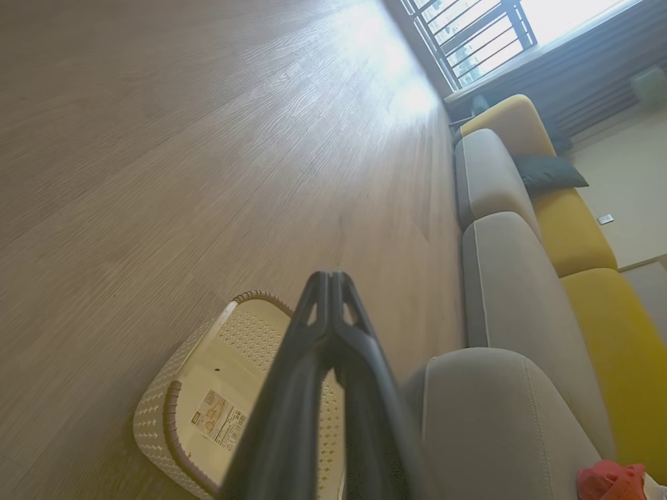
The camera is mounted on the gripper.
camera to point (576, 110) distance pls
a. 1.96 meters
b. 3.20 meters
b. 3.20 meters
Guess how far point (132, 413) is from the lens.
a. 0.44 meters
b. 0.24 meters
a. 0.44 meters
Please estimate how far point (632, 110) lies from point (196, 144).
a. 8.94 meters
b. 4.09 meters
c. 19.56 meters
b. 4.09 meters
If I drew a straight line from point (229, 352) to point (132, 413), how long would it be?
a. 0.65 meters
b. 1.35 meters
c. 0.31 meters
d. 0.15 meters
d. 0.15 meters
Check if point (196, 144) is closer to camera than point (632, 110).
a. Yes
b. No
a. Yes
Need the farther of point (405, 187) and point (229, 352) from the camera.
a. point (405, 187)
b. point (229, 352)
a. point (405, 187)
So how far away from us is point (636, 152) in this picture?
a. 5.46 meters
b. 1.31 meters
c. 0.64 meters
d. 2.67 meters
d. 2.67 meters
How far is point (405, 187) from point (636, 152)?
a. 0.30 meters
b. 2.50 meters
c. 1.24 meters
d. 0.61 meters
b. 2.50 meters
